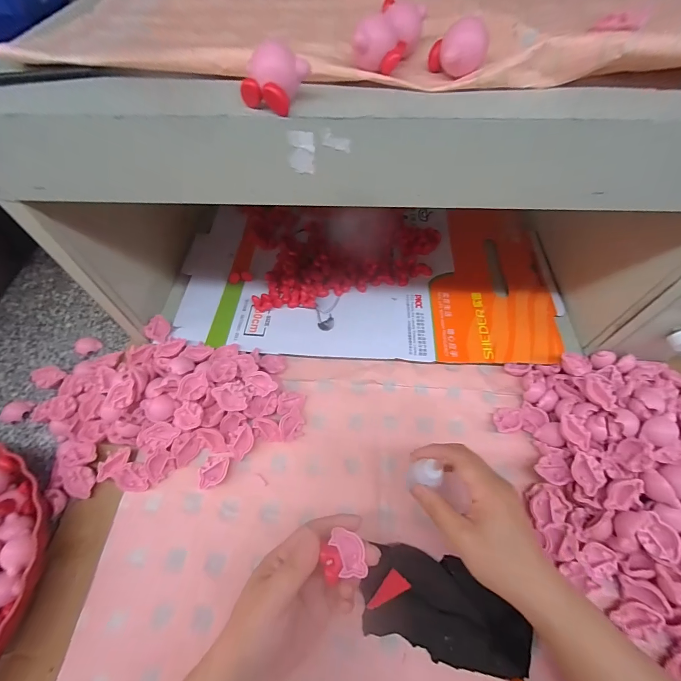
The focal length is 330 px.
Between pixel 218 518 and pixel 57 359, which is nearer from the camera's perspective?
pixel 218 518

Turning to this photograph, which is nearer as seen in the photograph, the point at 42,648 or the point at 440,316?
the point at 42,648

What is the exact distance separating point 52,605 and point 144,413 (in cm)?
17.5

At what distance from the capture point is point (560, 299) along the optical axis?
1.468 ft

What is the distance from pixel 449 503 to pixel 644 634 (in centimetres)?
19.9

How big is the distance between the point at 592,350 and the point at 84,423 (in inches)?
23.14

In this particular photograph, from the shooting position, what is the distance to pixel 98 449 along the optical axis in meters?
0.36

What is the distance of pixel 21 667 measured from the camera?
276 millimetres

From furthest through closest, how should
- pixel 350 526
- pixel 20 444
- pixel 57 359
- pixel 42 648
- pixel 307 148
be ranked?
1. pixel 57 359
2. pixel 20 444
3. pixel 42 648
4. pixel 350 526
5. pixel 307 148

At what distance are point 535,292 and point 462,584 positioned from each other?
359mm

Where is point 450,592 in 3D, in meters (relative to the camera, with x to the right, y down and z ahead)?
(0.097, 0.222, 0.294)

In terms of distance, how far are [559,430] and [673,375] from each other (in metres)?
0.18

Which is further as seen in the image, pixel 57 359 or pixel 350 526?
pixel 57 359

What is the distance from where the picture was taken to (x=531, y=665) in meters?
0.28

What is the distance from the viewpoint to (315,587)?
0.27 metres

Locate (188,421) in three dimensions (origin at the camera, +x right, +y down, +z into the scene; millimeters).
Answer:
(-163, 87, 356)

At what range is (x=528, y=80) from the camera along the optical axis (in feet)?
0.69

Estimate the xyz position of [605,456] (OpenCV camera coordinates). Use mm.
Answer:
(258, 113, 324)

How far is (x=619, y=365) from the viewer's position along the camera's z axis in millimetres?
386

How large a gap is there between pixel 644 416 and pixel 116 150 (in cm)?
50.7

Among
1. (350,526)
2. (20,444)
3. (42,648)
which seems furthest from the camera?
(20,444)

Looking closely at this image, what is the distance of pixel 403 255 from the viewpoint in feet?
1.60

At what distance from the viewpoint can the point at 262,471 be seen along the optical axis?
35.3cm
